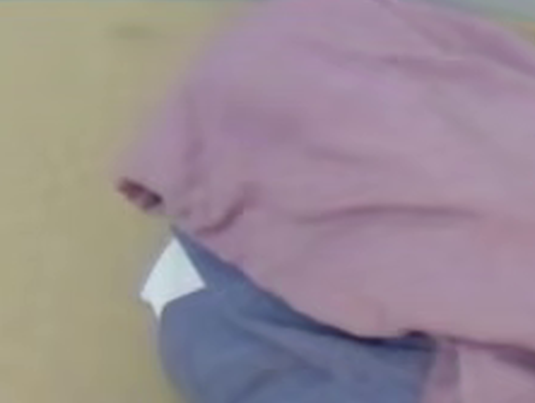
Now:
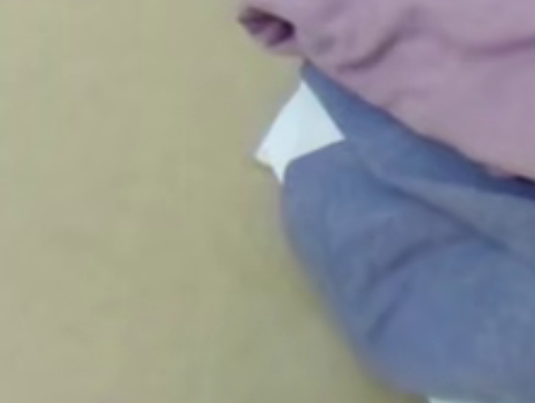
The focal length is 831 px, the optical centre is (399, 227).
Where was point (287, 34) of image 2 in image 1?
[156, 202]
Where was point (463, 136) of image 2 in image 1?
[290, 291]
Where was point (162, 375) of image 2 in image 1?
out of view
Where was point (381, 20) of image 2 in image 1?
[228, 193]
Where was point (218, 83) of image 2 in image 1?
[107, 228]
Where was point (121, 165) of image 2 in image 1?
[27, 305]
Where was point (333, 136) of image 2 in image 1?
[198, 284]
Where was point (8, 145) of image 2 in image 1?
out of view
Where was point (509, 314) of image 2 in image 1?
out of view
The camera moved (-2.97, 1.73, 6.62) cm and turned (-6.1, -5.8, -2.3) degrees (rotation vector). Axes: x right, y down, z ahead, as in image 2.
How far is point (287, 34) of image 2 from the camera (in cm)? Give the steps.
Same point in image 1: (156, 202)
Lens distortion: too large to triangulate
Depth by eye ≈ 30.7 cm
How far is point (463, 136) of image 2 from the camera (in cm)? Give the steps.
Same point in image 1: (290, 291)
Lens distortion: small
Without the rotation = (290, 291) rotated by (6.1, 5.8, 2.3) degrees = (374, 199)
Parallax in x = 374 - 463 = -89 px
Pixels from centre = 374 - 399 = -25 px
Depth = (focal length × move right - pixels from centre × move ahead) / parallax = (831 × (-2.97) - (-25) × 6.62) / (-89) = (-2468.07 - (-165.5)) / (-89) = -2302.57 / (-89) = 25.9 cm
